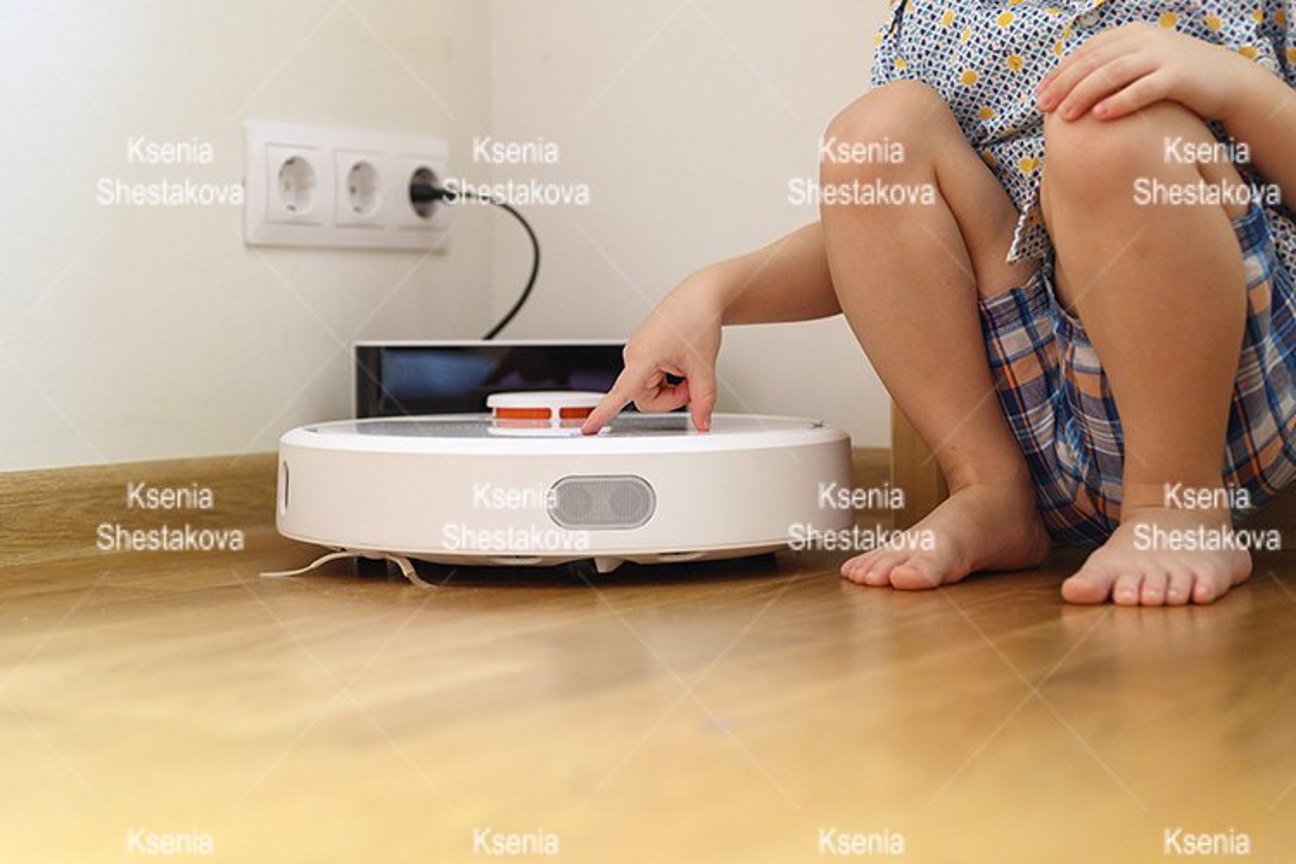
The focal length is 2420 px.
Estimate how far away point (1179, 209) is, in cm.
138.1
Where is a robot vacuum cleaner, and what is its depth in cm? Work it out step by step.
Position in the image: (557, 486)
Opposite edges: (282, 486), (847, 486)
Size in the image = 847 - 282 = 565 px
True size ≈ 35.0 cm
Depth = focal length * true size / size in the image = 2420 * 35.0 / 565 = 149.9 cm
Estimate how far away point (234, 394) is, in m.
1.804
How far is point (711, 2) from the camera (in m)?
1.910
